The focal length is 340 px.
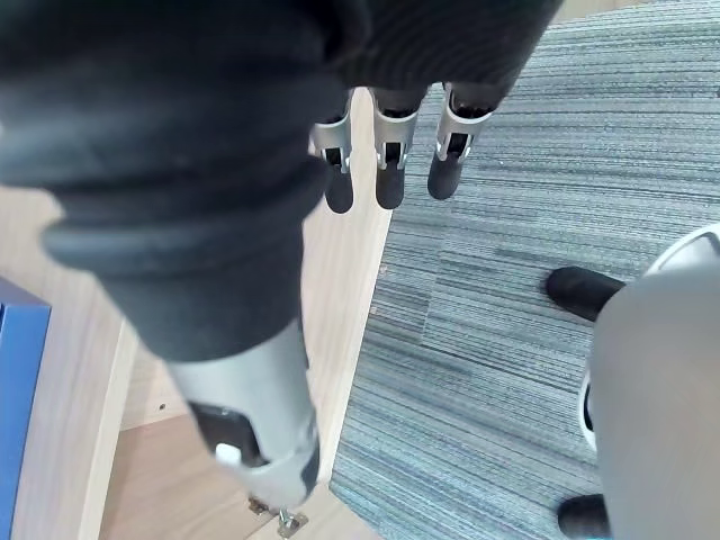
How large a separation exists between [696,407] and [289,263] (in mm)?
188

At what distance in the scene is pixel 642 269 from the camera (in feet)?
1.632

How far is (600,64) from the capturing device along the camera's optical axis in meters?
0.542

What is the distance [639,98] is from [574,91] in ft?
0.300

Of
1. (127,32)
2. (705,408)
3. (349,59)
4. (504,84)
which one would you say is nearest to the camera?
(127,32)

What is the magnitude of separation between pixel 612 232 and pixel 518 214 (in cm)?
13.5

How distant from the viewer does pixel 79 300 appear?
323mm

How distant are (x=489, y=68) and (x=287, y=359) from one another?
73mm

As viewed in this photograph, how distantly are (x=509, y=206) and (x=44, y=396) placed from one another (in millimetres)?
678

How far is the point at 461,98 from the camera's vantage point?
0.121 m

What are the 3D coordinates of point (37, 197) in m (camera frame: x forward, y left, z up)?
(0.377, 0.344, 0.095)

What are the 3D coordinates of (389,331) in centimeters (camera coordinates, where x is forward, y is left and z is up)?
(66.8, -8.0, -9.4)

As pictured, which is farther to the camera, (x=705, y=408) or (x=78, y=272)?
(x=78, y=272)

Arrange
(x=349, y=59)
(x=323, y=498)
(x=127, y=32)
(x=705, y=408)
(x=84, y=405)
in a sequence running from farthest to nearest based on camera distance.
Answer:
(x=323, y=498)
(x=84, y=405)
(x=705, y=408)
(x=349, y=59)
(x=127, y=32)

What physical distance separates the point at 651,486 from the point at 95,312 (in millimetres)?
401

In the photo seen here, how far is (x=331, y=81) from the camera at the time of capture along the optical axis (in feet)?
0.198

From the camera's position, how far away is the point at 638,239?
502 mm

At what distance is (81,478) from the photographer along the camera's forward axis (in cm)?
30.4

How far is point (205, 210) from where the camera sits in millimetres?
46

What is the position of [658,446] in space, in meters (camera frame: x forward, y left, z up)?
(0.151, -0.140, -0.073)

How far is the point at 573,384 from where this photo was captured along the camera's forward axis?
1.718 ft

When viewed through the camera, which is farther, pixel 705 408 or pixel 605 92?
pixel 605 92

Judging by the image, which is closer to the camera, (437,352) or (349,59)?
(349,59)
